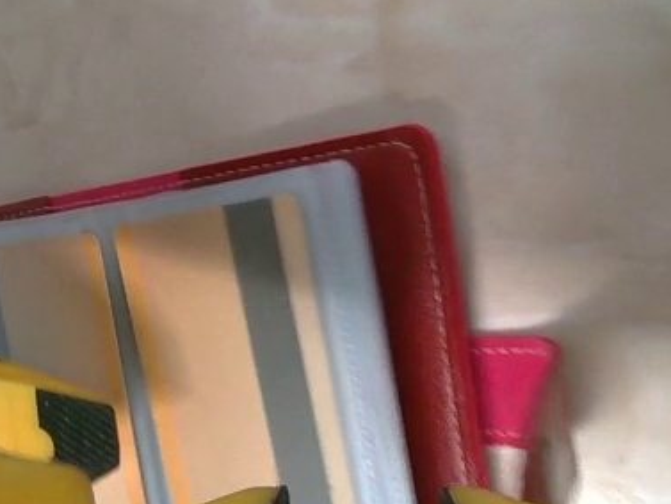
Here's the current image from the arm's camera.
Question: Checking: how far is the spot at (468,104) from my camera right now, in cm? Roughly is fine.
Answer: 13 centimeters.

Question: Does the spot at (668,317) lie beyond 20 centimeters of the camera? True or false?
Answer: False

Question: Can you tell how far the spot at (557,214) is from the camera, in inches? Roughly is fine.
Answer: I'd say 5 inches.

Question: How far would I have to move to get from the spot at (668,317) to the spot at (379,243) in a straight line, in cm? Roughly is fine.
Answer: It's about 5 centimeters.

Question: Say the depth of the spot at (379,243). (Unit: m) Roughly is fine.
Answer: The depth is 0.13 meters.

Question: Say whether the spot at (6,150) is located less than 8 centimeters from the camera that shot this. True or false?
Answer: False

